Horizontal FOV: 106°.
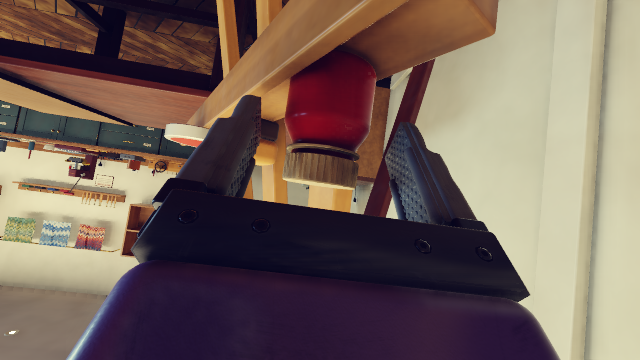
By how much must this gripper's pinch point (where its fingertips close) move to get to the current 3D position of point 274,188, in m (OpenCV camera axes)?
(-0.062, 0.041, 0.158)

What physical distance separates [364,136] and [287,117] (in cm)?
4.5

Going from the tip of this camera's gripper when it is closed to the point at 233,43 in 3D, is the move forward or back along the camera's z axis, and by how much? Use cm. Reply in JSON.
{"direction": "forward", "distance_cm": 28.7}

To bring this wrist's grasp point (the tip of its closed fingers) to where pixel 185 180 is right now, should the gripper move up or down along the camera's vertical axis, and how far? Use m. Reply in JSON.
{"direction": "down", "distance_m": 0.031}

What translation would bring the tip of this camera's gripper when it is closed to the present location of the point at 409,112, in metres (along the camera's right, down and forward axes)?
(0.168, -0.100, 0.325)

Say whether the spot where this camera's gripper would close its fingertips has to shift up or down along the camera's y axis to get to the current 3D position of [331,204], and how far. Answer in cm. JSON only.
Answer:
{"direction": "down", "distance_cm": 5.1}

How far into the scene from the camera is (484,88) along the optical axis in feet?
3.09

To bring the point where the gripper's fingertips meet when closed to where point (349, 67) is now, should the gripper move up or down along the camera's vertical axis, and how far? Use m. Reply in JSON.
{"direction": "up", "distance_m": 0.028}

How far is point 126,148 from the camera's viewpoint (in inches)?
106.34

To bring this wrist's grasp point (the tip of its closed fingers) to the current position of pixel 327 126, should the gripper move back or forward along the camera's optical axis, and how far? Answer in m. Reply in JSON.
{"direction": "back", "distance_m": 0.024}

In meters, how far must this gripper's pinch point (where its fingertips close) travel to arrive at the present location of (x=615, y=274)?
0.72

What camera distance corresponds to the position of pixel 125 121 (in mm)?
1578

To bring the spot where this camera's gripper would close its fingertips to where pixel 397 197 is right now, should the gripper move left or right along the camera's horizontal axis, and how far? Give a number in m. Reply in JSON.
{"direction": "right", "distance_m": 0.036}

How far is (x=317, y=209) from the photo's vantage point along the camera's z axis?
0.07 meters

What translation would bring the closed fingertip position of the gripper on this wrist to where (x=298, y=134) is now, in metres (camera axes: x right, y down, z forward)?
(-0.017, 0.006, -0.015)

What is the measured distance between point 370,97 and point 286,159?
0.06 meters

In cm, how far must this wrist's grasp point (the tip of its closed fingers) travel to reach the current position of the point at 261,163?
14.6

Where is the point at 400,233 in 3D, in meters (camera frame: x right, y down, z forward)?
(0.022, 0.015, 0.068)

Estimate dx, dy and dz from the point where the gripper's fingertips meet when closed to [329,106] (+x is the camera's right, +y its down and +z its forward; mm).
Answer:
(0, -7, -26)

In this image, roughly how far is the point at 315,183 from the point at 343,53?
70 mm
